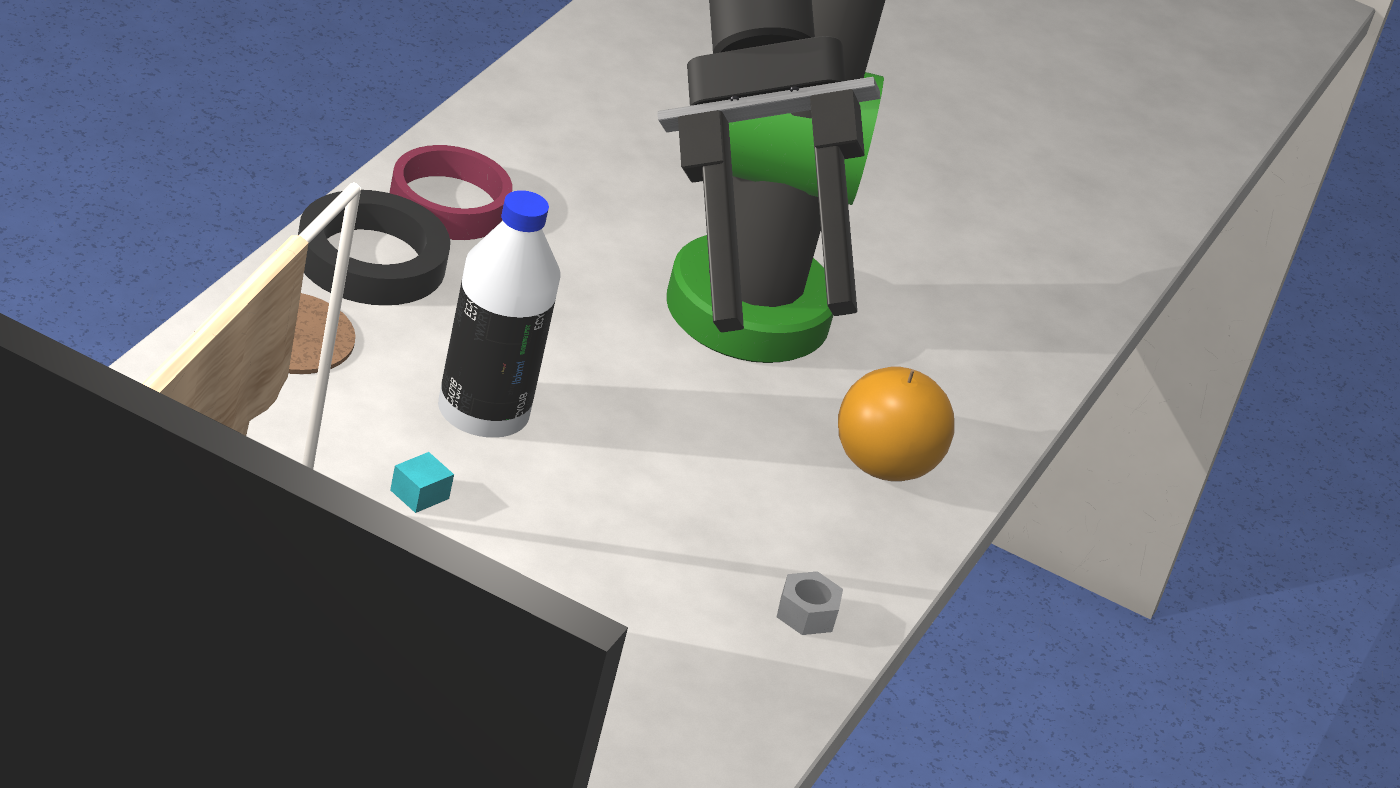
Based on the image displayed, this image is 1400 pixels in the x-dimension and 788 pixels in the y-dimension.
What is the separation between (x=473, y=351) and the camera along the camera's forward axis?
7.103ft

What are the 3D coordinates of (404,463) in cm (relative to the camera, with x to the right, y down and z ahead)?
(-19.8, 4.7, 212.9)

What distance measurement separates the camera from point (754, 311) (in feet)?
7.640

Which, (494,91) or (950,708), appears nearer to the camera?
(494,91)

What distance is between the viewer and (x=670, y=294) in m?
2.359

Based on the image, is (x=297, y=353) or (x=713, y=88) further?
(x=297, y=353)

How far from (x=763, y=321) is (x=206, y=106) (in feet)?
5.538

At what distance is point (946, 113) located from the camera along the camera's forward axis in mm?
2676

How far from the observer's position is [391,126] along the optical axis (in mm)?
3901

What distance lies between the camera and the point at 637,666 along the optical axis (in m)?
2.049

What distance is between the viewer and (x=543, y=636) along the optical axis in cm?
138.1

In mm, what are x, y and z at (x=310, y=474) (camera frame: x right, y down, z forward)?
(-174, 36, 1421)

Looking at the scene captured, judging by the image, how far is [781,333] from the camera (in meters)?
2.322

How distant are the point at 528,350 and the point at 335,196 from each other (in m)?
0.269

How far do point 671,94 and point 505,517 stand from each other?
584 millimetres

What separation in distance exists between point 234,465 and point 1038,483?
2.089m
